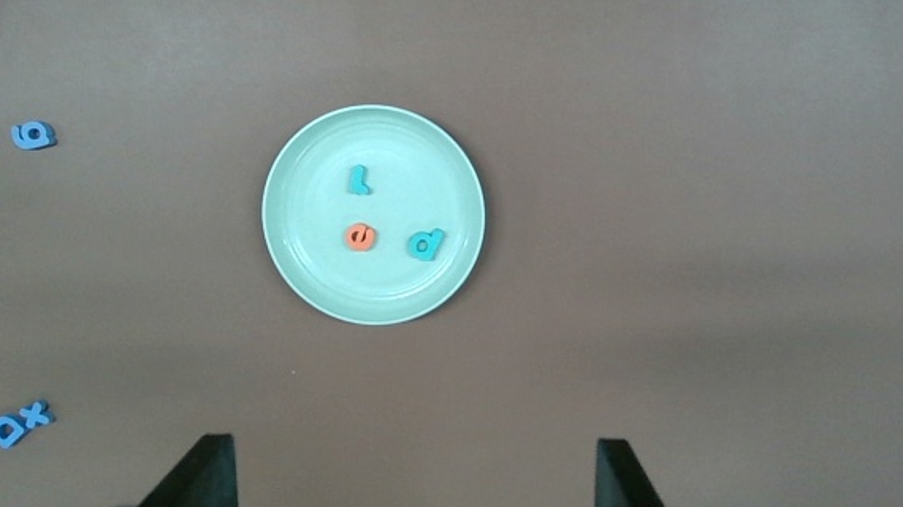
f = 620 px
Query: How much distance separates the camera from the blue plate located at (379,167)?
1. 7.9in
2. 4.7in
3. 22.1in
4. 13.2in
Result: 3.
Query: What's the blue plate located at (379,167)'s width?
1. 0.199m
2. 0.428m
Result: 1.
